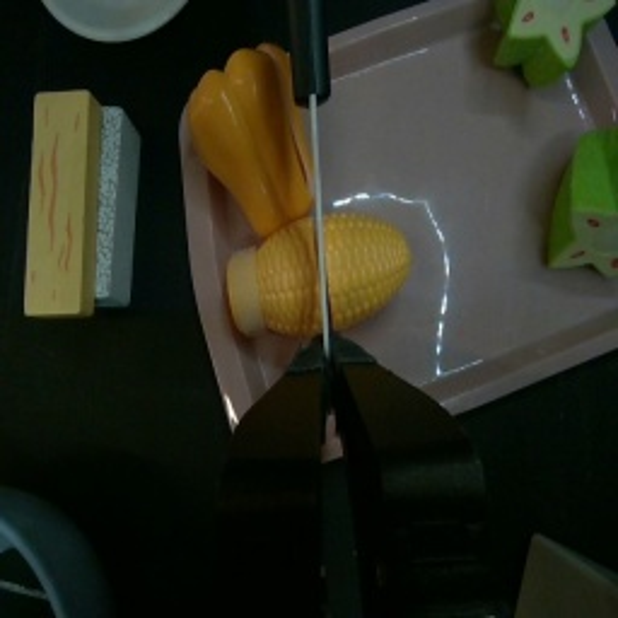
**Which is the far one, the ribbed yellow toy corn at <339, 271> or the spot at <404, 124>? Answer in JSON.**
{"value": "spot at <404, 124>"}

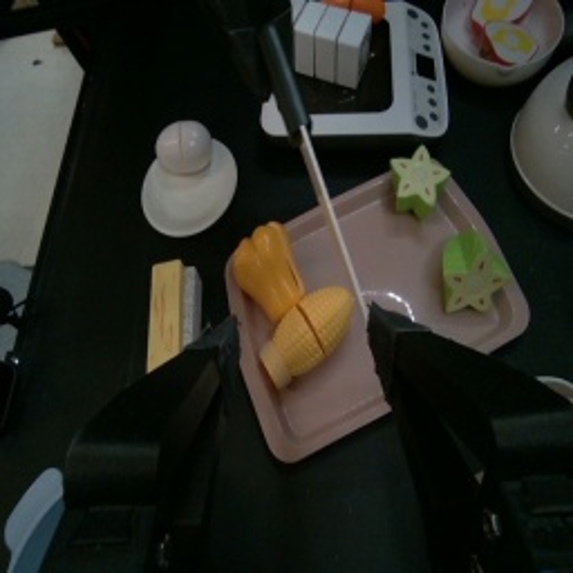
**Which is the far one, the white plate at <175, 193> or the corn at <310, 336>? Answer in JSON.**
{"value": "white plate"}

